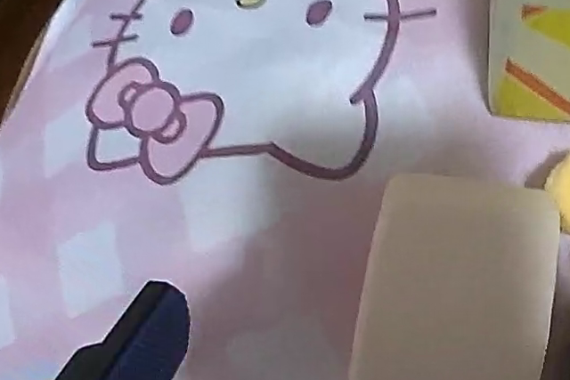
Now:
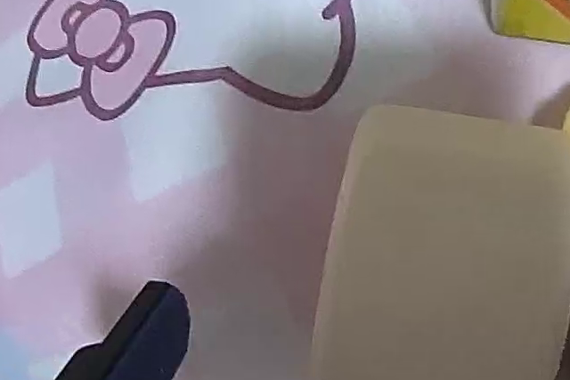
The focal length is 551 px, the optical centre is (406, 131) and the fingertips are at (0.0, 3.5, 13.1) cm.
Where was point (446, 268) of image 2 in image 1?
[456, 295]
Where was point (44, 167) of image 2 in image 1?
[106, 223]
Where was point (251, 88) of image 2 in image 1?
[292, 161]
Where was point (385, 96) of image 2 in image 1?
[405, 167]
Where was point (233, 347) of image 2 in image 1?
[283, 370]
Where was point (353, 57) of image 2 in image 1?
[376, 135]
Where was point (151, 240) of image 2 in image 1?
[206, 284]
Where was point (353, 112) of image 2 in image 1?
[380, 180]
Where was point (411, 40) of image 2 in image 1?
[425, 121]
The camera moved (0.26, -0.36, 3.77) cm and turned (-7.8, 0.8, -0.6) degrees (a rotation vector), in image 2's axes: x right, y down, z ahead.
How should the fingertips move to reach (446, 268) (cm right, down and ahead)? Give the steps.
Same point in image 1: (456, 295)
Lens distortion: too large to triangulate
Depth by eye ≈ 10.4 cm
Right of the camera = (x - centre x) × depth / focal length = (446 - 406) × 10.4 / 551 = 0.8 cm
Down from the camera = (y - centre y) × depth / focal length = (268 - 131) × 10.4 / 551 = 2.6 cm
Offset = (right, down, depth) - fingertips = (0.8, 2.6, 10.4) - (0.0, 3.5, 13.1) = (0.8, -0.9, -2.7) cm
Is that point where the fingertips would close? maybe
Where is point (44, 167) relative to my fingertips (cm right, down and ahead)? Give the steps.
Same point in image 1: (106, 223)
Lens distortion: too large to triangulate
Depth by eye ≈ 16.9 cm
Right of the camera ≈ -13.2 cm
Down from the camera ≈ 1.3 cm
Offset = (right, down, depth) - fingertips = (-13.2, 1.3, 16.9) - (0.0, 3.5, 13.1) = (-13.2, -2.2, 3.8) cm
Is that point where the fingertips would close? no
